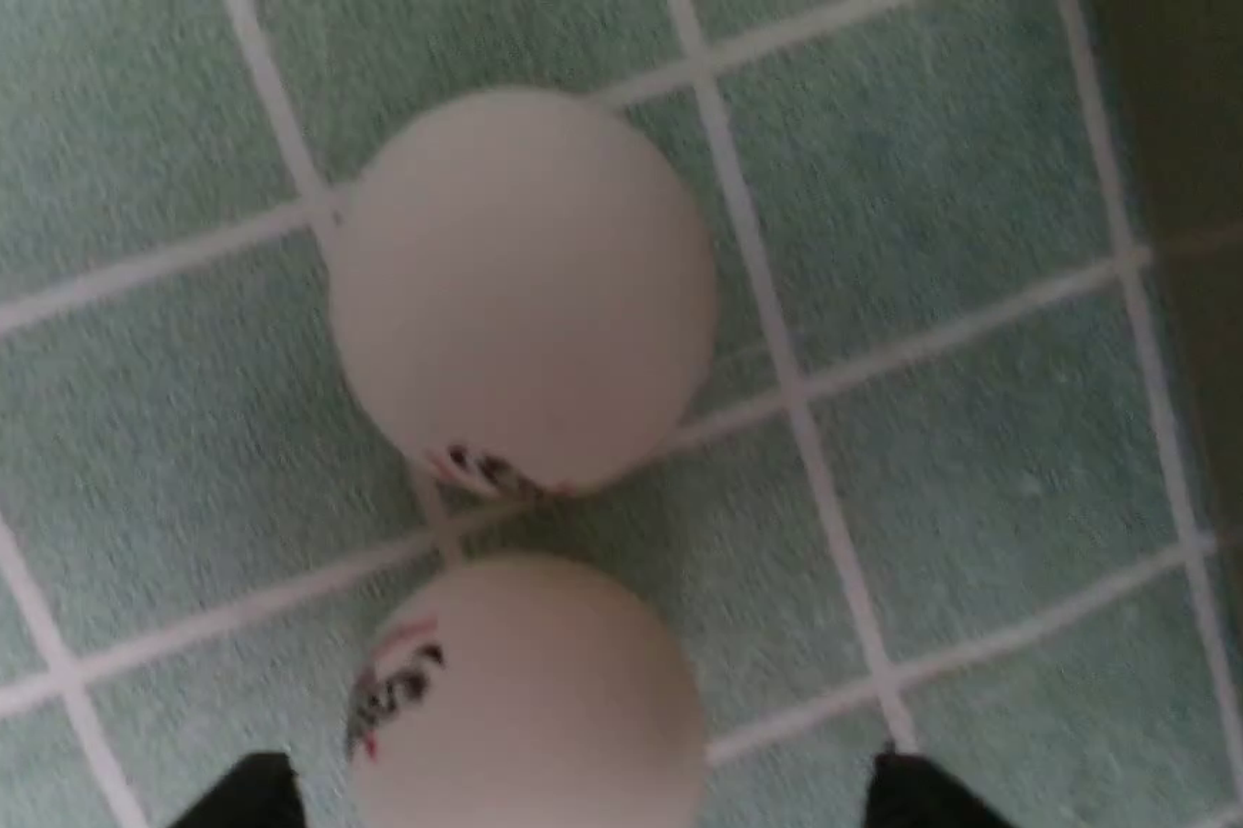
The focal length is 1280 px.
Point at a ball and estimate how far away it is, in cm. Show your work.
Location: (525, 731)
Endpoints: (360, 810), (692, 678)
Span in pixels = √((692 - 360)² + (810 - 678)²) = 357 px
Actual span ≈ 3.7 cm
Depth = focal length × actual span / span in pixels = 1280 × 3.7 / 357 = 13.3 cm
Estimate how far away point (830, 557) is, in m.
0.163
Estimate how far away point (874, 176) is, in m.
0.155
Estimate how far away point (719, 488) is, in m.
0.159
